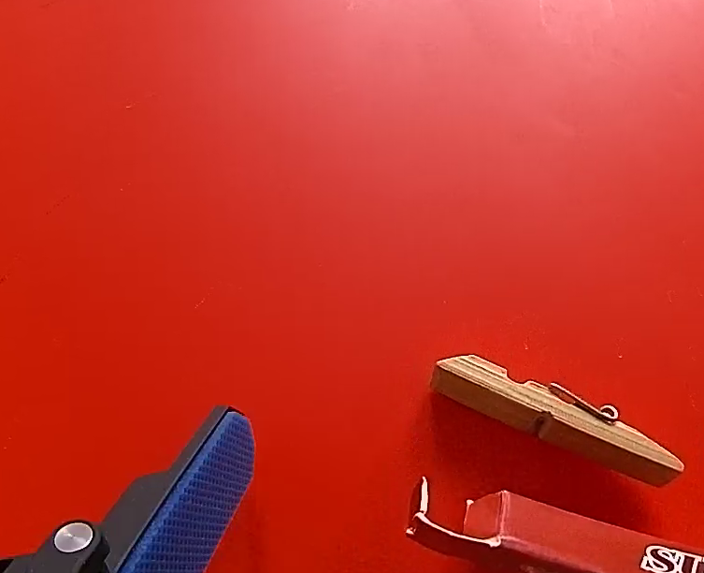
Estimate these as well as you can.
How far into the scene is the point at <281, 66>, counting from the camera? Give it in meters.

0.168 m

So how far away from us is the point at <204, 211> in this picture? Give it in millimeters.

150 mm

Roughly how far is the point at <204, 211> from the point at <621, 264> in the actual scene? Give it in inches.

4.4 in

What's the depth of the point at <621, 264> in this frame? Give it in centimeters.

13.9 cm

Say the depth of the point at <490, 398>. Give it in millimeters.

120 mm

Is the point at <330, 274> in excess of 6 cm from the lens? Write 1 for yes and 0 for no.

1

